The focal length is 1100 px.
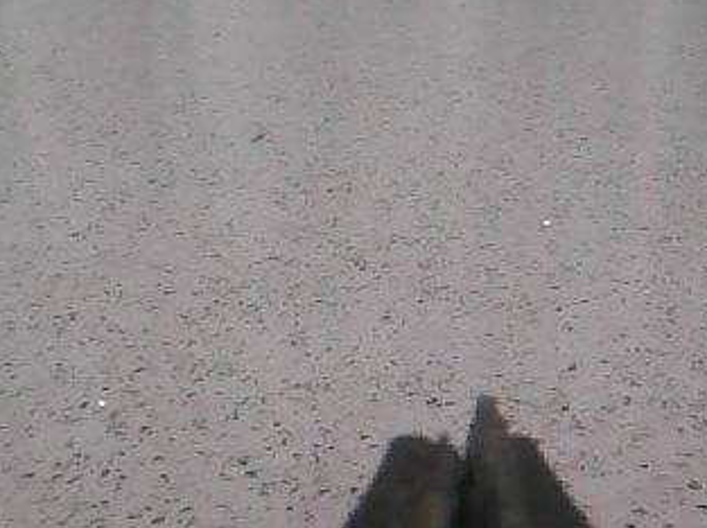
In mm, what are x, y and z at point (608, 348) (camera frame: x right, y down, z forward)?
(70, 23, 297)

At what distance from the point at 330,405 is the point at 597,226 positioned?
0.452 feet

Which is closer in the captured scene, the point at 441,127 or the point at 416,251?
the point at 416,251

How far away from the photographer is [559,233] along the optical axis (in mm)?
365

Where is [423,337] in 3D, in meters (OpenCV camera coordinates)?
(0.019, 0.020, 0.306)

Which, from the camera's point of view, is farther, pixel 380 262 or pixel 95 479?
pixel 380 262

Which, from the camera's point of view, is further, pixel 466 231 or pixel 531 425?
pixel 466 231

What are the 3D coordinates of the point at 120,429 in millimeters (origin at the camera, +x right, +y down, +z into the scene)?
(-54, 39, 269)

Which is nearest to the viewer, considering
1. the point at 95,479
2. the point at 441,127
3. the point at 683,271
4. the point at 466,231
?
the point at 95,479

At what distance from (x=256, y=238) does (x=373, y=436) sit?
0.393 feet

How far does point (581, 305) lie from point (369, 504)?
22.7cm

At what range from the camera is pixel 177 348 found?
11.90 inches

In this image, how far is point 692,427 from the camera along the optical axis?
26.4 centimetres

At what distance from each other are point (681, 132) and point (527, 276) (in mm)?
158

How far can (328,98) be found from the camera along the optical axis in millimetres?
501

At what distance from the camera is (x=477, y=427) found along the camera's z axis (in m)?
0.12

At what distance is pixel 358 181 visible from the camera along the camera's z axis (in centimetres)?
41.1

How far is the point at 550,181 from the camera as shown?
40.9cm

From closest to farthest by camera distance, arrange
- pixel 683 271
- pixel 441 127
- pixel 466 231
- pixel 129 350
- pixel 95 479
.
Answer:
pixel 95 479, pixel 129 350, pixel 683 271, pixel 466 231, pixel 441 127

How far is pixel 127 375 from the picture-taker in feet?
0.95

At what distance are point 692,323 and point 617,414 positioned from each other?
0.05 meters

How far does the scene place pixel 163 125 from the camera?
467 millimetres

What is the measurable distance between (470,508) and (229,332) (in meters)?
0.21
